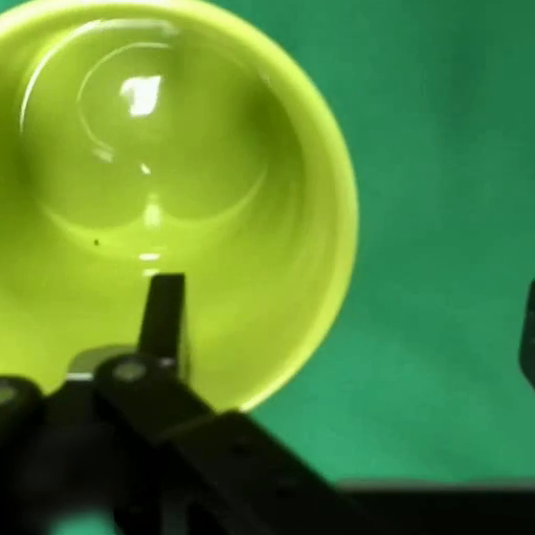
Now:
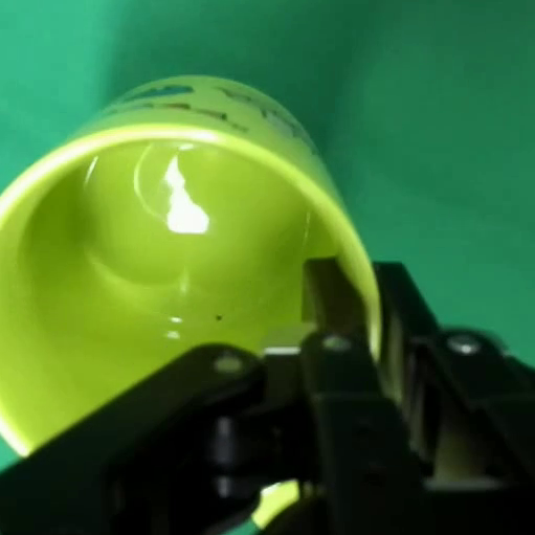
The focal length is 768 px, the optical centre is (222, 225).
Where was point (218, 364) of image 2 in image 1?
on the gripper
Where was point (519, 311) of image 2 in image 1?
out of view
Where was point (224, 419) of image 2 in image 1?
on the gripper
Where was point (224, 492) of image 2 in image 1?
on the gripper
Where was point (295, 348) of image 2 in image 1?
on the gripper
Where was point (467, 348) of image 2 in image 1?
on the gripper
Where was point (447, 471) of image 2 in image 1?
on the gripper
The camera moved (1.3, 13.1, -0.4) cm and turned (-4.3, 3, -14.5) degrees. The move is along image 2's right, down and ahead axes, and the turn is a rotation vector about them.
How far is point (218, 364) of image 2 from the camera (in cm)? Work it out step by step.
Match in image 1: it moves with the camera, so can't triangulate
Depth ≈ 11.8 cm
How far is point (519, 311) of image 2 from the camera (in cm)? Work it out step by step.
Match in image 1: out of view, so can't triangulate
Depth ≈ 31.3 cm
